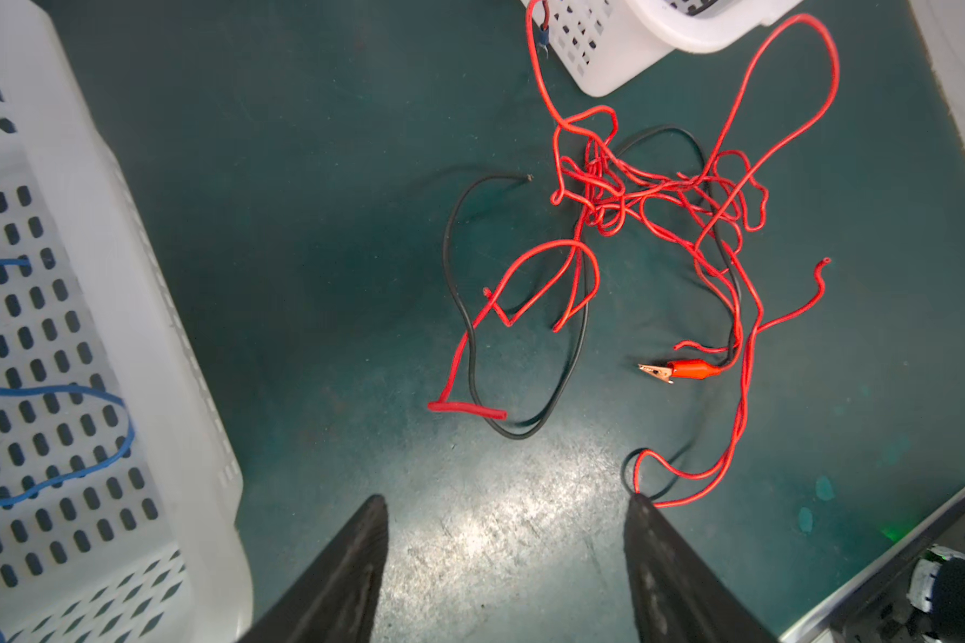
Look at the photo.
**Question:** Must the jaws be moved left so they line up with the basket at (119,563)?
1) Yes
2) No
**Answer:** 1)

**Question:** How far ahead along the tool axis is the basket at (119,563) from the TCP?
1) 3.5 inches
2) 6.8 inches
3) 1.8 inches
**Answer:** 3)

**Question:** From the gripper's perspective, how far above or below its aim is the basket at (119,563)?
1) up 3.6 inches
2) down 3.6 inches
**Answer:** 2)

